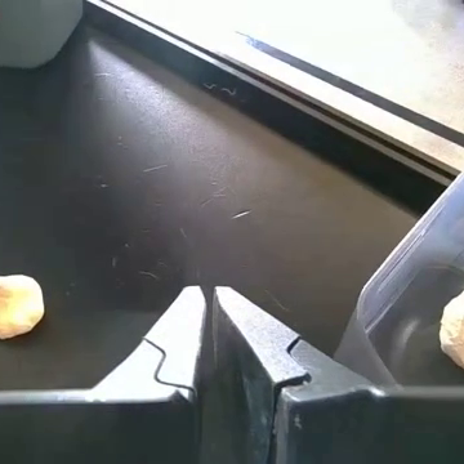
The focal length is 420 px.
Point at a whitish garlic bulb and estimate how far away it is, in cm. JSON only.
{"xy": [8, 298], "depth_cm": 22.2}
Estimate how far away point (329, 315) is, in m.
0.24
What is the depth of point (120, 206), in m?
0.29
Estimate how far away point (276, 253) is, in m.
0.26
